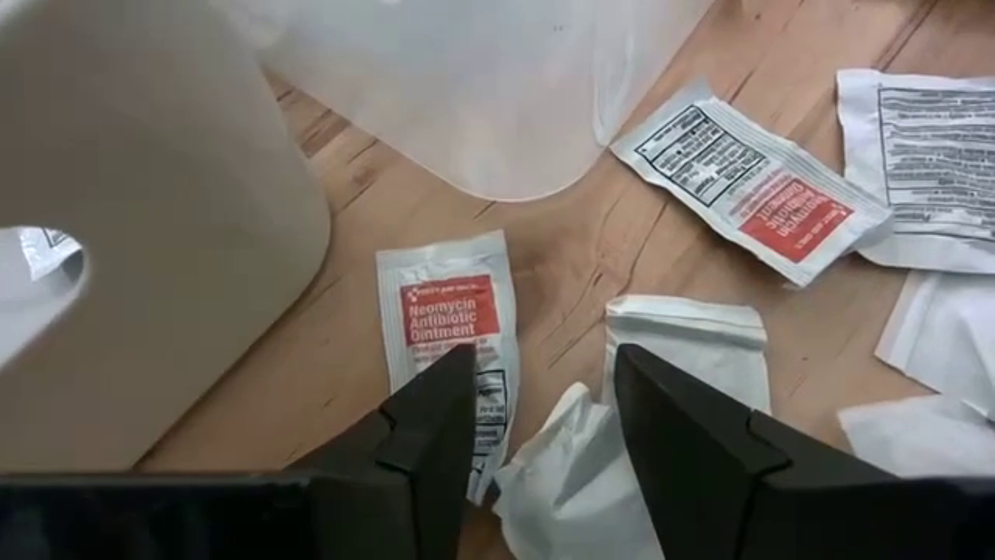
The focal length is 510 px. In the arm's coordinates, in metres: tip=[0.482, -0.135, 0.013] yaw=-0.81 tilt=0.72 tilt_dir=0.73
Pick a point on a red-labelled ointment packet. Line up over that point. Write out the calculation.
Red-labelled ointment packet: at (448, 318)
Going straight down, the gripper lands at: (548, 372)
Error right in the image ≈ -0.022 m
Error up in the image ≈ 0.012 m
Image right, in the arm's axes = (cos(yaw), sin(yaw)) = (cos(-0.81), sin(-0.81)) = (0.689, -0.724)
Image up, in the arm's axes = (-sin(yaw), cos(yaw)) = (0.724, 0.689)
Move = error right × image right + error up × image up = -0.022 × (0.689, -0.724) + 0.012 × (0.724, 0.689) = (-0.006, 0.024) m
Goal = tip + move = (0.482, -0.135) + (-0.006, 0.024) = (0.476, -0.111) m
Distance to move = √((-0.006)² + 0.024²) = 0.025 m
Lined up before the move (within 0.02 m)? 0.025 ≥ 0.02, so no
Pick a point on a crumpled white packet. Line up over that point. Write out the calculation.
Crumpled white packet: at (563, 469)
Going straight down, the gripper lands at: (548, 372)
Error right in the image ≈ 0.003 m
Error up in the image ≈ -0.020 m
Image right, in the arm's axes = (cos(yaw), sin(yaw)) = (cos(-0.81), sin(-0.81)) = (0.689, -0.724)
Image up, in the arm's axes = (-sin(yaw), cos(yaw)) = (0.724, 0.689)
Move = error right × image right + error up × image up = 0.003 × (0.689, -0.724) + (-0.020) × (0.724, 0.689) = (-0.012, -0.016) m
Goal = tip + move = (0.482, -0.135) + (-0.012, -0.016) = (0.470, -0.151) m
Distance to move = √((-0.012)² + (-0.016)²) = 0.02000 m
Lined up before the move (within 0.02 m)? 0.02000 ≥ 0.02, so no
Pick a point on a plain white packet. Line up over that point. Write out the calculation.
Plain white packet: at (684, 333)
Going straight down, the gripper lands at: (548, 372)
Error right in the image ≈ 0.031 m
Error up in the image ≈ 0.008 m
Image right, in the arm's axes = (cos(yaw), sin(yaw)) = (cos(-0.81), sin(-0.81)) = (0.689, -0.724)
Image up, in the arm's axes = (-sin(yaw), cos(yaw)) = (0.724, 0.689)
Move = error right × image right + error up × image up = 0.031 × (0.689, -0.724) + 0.008 × (0.724, 0.689) = (0.027, -0.017) m
Goal = tip + move = (0.482, -0.135) + (0.027, -0.017) = (0.509, -0.152) m
Distance to move = √(0.027² + (-0.017)²) = 0.032 m
Lined up before the move (within 0.02 m)? 0.032 ≥ 0.02, so no
